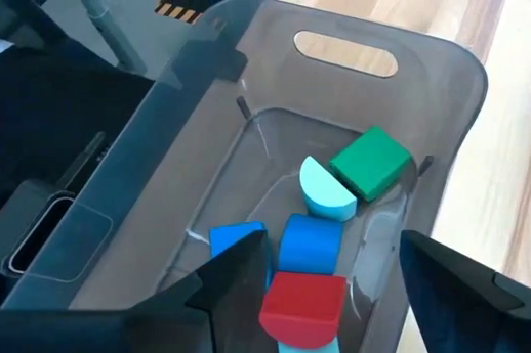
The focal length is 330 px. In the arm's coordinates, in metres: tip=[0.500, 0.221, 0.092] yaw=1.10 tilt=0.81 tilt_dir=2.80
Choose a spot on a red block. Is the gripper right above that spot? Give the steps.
Red block: at (304, 297)
Going straight down, the gripper lands at: (341, 275)
Offset right in the image ≈ -0.016 m
Offset up in the image ≈ -0.012 m
Image right, in the arm's axes = (cos(yaw), sin(yaw)) = (cos(1.10), sin(1.10)) = (0.454, 0.891)
Image up, in the arm's axes = (-sin(yaw), cos(yaw)) = (-0.891, 0.454)
Move = offset right × image right + offset up × image up = -0.016 × (0.454, 0.891) + (-0.012) × (-0.891, 0.454) = (0.003, -0.020) m
Target = tip + move = (0.500, 0.221) + (0.003, -0.020) = (0.503, 0.201) m
Distance to move = √(0.003² + (-0.020)²) = 0.02022 m
Lined up (within 0.02 m)? 0.02022 ≥ 0.02, so no
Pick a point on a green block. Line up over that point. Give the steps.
Green block: at (368, 165)
Going straight down, the gripper lands at: (341, 275)
Offset right in the image ≈ 0.017 m
Offset up in the image ≈ 0.061 m
Image right, in the arm's axes = (cos(yaw), sin(yaw)) = (cos(1.10), sin(1.10)) = (0.454, 0.891)
Image up, in the arm's axes = (-sin(yaw), cos(yaw)) = (-0.891, 0.454)
Move = offset right × image right + offset up × image up = 0.017 × (0.454, 0.891) + 0.061 × (-0.891, 0.454) = (-0.047, 0.043) m
Target = tip + move = (0.500, 0.221) + (-0.047, 0.043) = (0.453, 0.264) m
Distance to move = √((-0.047)² + 0.043²) = 0.064 m
Already lined up (within 0.02 m)? 0.064 ≥ 0.02, so no
